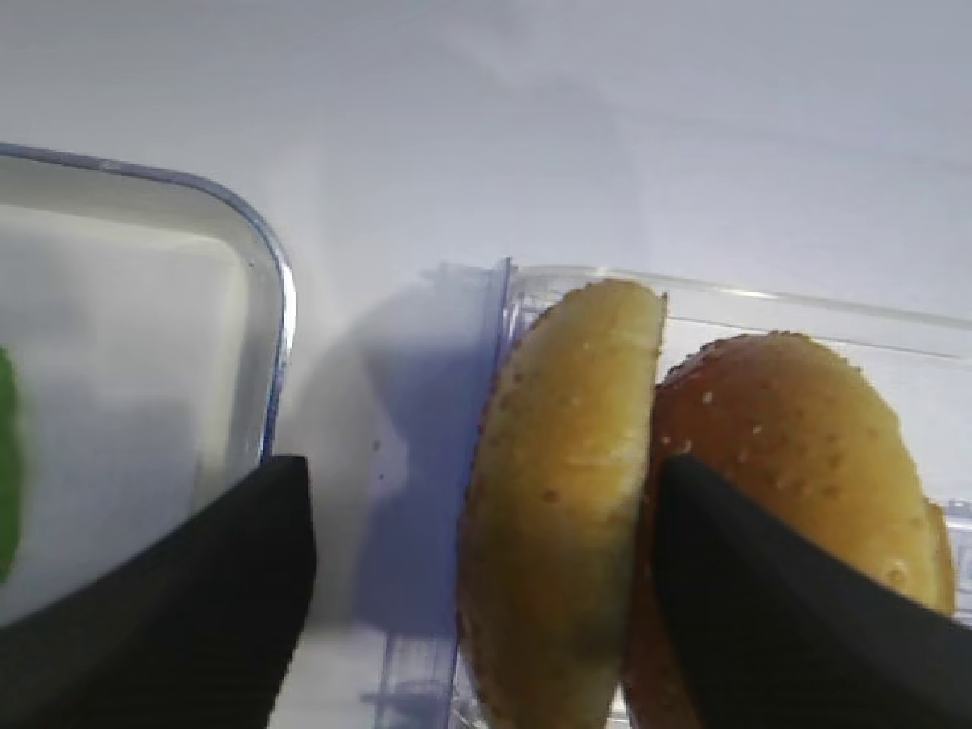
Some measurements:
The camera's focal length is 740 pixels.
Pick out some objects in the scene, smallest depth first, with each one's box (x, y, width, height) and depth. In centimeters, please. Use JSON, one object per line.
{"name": "yellow brown potato wedge", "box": [457, 281, 210, 448], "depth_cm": 11.1}
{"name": "yellow brown potato wedge", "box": [623, 333, 332, 396], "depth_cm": 12.5}
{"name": "green vegetable", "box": [0, 349, 23, 234], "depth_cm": 18.9}
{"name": "clear plastic container", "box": [0, 144, 295, 482], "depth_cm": 19.5}
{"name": "clear plastic container", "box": [450, 267, 522, 462], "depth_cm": 22.1}

